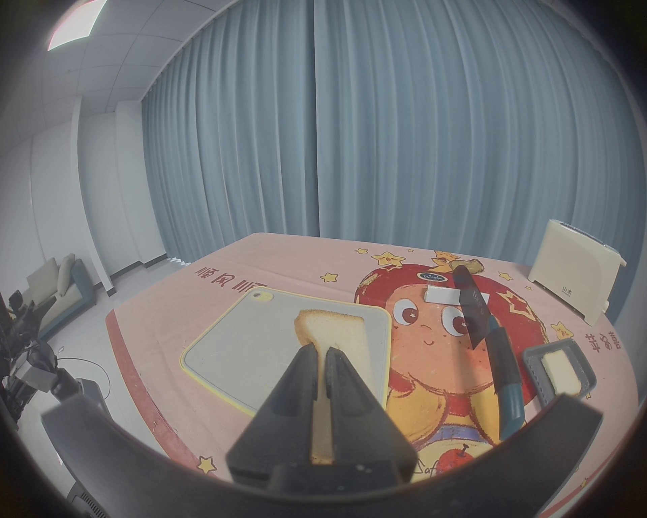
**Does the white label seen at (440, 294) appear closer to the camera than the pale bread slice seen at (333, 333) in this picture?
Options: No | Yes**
No

